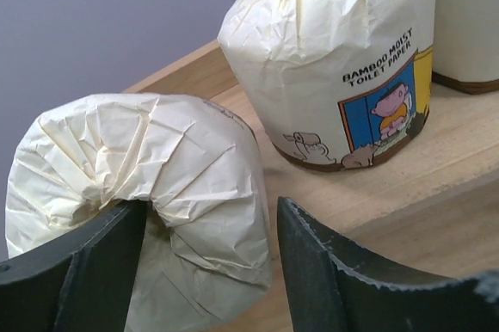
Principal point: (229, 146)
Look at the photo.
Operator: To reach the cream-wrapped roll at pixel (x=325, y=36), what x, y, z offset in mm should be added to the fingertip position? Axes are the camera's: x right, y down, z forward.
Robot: (52, -74, 2)
